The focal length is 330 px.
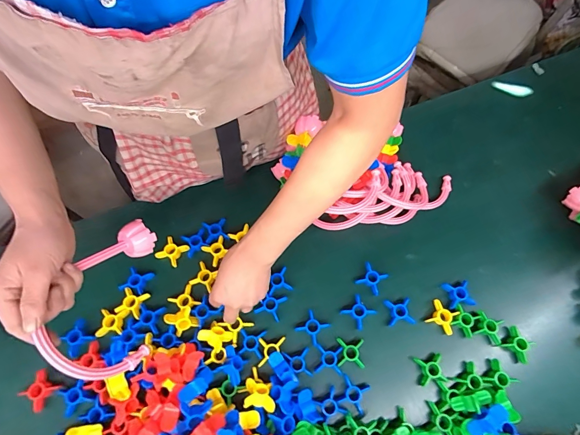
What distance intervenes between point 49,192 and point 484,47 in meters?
1.156

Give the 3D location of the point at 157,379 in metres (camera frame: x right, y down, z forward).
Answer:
(-0.182, 0.223, 0.463)

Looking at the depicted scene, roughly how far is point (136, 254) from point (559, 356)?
26.42 inches

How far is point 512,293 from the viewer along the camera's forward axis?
572 millimetres

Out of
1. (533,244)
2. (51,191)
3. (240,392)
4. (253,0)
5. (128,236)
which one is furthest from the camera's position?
(533,244)

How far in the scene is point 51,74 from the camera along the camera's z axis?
0.903 ft

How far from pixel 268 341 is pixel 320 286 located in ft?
0.407

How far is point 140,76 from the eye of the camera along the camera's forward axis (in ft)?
0.828

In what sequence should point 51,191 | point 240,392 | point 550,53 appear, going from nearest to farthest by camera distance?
point 51,191, point 240,392, point 550,53

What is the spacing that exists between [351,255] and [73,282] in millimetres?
414

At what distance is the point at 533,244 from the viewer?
61.0 cm

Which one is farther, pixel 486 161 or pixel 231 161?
pixel 486 161

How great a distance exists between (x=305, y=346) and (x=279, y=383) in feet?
0.233

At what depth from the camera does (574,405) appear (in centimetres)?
50.0

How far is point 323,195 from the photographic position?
0.388 m

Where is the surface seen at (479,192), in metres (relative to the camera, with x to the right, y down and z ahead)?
(0.367, -0.048, 0.639)

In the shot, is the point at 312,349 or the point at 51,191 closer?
the point at 51,191

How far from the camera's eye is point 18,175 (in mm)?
359

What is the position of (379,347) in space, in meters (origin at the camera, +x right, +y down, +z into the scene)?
(0.147, 0.214, 0.547)

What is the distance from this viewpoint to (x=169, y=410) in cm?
45.2

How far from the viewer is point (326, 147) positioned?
36.6 centimetres

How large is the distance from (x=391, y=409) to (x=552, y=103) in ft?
2.436

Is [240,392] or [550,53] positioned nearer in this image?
[240,392]
